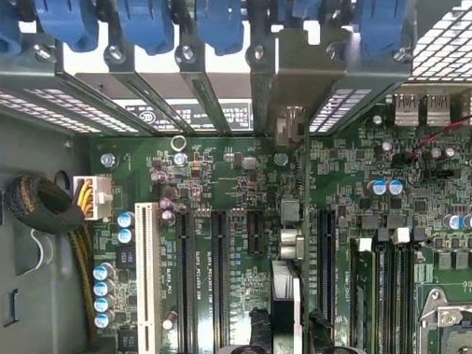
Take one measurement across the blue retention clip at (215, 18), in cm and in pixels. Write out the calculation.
True size: about 1.2 cm
Edges: (196, 18), (242, 18)
Apparent size = 242 - 196 = 46 px
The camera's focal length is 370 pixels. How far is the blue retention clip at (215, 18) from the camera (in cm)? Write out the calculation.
Depth = focal length * true size / apparent size = 370 * 1.2 / 46 = 9.7 cm
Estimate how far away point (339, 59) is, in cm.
10.6
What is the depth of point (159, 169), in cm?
21.2
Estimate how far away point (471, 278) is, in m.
0.219
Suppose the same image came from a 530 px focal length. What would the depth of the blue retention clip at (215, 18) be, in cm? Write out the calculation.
Depth = focal length * true size / apparent size = 530 * 1.2 / 46 = 13.8 cm
